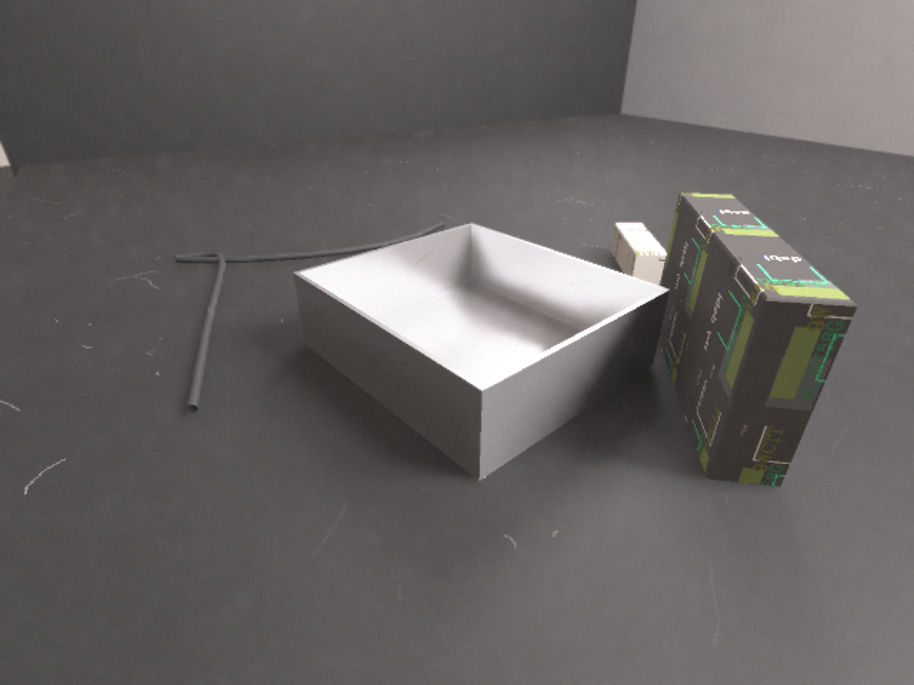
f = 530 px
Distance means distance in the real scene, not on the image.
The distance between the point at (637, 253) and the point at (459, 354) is 15 cm.
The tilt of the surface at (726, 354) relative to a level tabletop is 90 deg.
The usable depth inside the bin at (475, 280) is 4 cm.
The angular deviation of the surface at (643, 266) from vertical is 1 deg.
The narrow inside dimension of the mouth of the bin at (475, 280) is 11 cm.
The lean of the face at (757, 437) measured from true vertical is 0 deg.
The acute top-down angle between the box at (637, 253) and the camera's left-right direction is 88 deg.
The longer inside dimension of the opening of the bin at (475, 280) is 13 cm.
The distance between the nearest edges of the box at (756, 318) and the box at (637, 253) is 5 cm.
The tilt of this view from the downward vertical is 60 deg.
